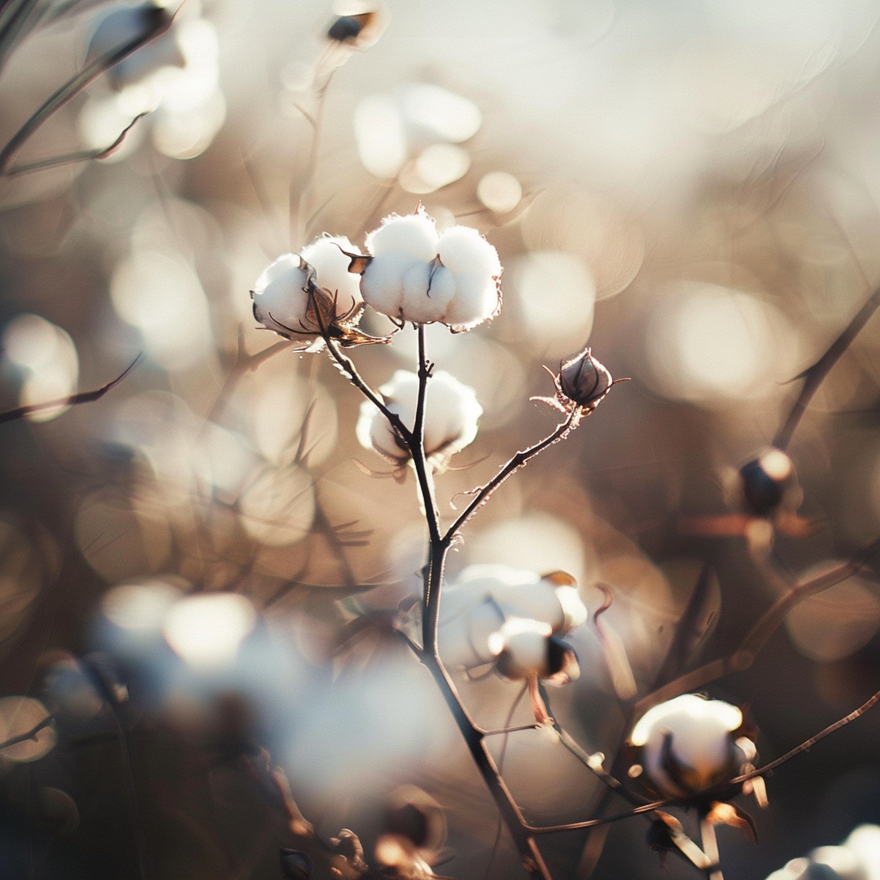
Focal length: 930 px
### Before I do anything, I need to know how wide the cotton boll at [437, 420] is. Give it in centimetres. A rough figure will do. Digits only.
7

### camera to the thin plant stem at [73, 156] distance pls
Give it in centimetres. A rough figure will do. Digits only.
51

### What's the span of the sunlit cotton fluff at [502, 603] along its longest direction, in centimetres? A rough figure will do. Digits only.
7

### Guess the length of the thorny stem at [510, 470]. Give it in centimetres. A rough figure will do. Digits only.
9

